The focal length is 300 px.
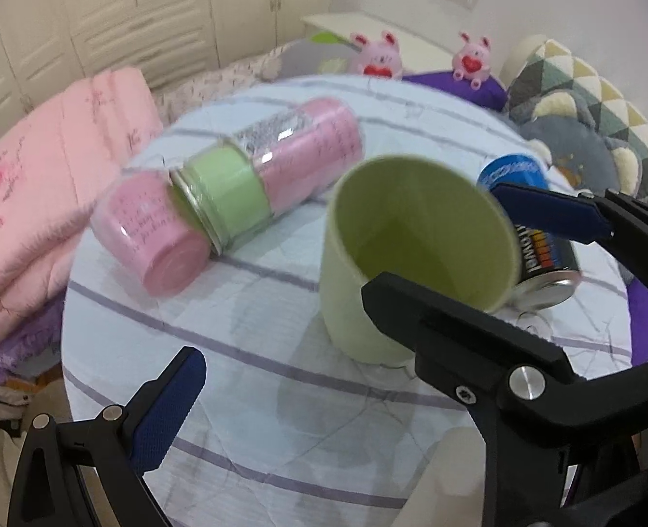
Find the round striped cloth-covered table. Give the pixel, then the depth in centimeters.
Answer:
[246,429], 14.9 centimeters

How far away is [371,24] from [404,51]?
0.391m

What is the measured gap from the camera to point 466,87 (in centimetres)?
63.1

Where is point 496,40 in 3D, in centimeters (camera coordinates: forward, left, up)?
(78.1, -68.3, 88.6)

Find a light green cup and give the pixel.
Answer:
[382, 265]

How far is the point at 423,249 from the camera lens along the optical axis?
0.487ft

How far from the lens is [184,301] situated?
7.27 inches

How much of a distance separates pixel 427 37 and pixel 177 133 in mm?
1391

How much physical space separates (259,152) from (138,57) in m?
1.701

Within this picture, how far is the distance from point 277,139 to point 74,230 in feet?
1.947

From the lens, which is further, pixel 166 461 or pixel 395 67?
pixel 395 67

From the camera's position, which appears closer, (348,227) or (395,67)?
(348,227)

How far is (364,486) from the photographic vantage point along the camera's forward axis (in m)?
0.135

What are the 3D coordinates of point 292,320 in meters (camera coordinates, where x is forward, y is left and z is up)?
(0.184, 0.020, -0.035)

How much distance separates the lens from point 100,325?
0.171 m

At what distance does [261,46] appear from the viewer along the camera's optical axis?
147.9 centimetres

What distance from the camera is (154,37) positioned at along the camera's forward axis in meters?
1.055

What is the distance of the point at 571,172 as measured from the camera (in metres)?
0.521

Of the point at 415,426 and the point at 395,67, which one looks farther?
the point at 395,67
